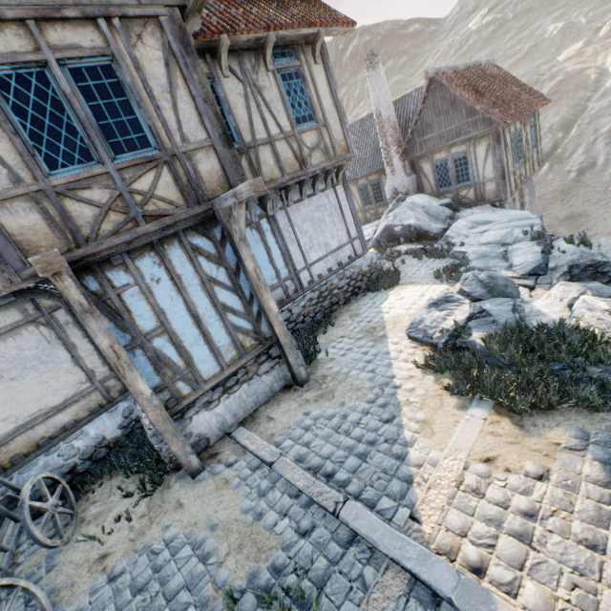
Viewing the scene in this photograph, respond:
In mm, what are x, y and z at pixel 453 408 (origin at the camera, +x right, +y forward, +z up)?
(2287, 4707, -1581)

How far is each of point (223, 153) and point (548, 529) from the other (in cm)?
677

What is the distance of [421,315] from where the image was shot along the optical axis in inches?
267

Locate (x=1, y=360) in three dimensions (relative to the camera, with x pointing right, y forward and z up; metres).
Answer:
(-5.63, 5.65, -1.02)

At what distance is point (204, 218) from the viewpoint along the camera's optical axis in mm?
5586

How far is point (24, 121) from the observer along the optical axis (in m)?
3.98

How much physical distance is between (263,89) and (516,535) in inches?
354

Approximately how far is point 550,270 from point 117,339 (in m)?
9.02

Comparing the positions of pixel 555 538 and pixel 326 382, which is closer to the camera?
pixel 555 538

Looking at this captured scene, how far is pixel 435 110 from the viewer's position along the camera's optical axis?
1359cm

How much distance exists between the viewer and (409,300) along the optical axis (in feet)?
27.7

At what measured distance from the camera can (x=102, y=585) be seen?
4.18m

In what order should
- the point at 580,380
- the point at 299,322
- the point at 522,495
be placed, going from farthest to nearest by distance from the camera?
the point at 299,322 → the point at 580,380 → the point at 522,495

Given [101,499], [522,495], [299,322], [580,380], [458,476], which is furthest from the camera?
[299,322]

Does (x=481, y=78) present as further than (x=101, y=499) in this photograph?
Yes

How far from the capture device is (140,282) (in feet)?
16.6

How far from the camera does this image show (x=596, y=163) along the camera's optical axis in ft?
96.8

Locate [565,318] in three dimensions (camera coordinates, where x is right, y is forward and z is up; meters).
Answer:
(4.20, 4.93, -0.21)

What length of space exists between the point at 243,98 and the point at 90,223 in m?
4.59

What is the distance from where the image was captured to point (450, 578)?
9.55ft

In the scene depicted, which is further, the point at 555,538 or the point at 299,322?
the point at 299,322

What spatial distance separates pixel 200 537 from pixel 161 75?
6995mm

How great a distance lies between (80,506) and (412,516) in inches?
239
